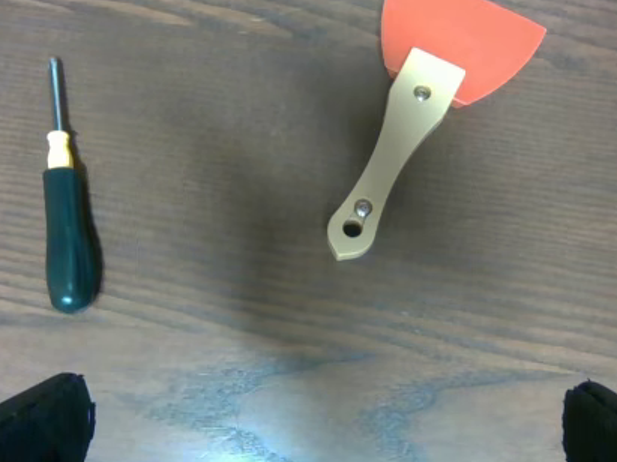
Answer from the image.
<question>does pixel (x=331, y=269) sit further than 0.4 meters away from the lens
True or false?</question>
<answer>False</answer>
<question>Find the distance between pixel (x=231, y=267) and the camera. I need it in m. Number only.</question>
<answer>0.266</answer>
<question>Depth of pixel (x=364, y=266) from the viewer? I need it in m. Number only.</question>
<answer>0.264</answer>
